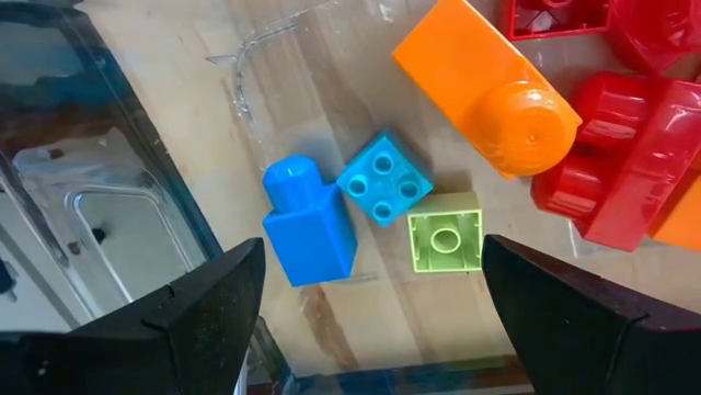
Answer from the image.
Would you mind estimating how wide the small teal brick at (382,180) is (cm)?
3 cm.
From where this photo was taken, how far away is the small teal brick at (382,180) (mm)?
160 mm.
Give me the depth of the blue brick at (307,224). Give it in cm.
16 cm.
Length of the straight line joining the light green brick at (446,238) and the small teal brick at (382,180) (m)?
0.04 m.
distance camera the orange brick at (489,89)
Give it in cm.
12 cm.
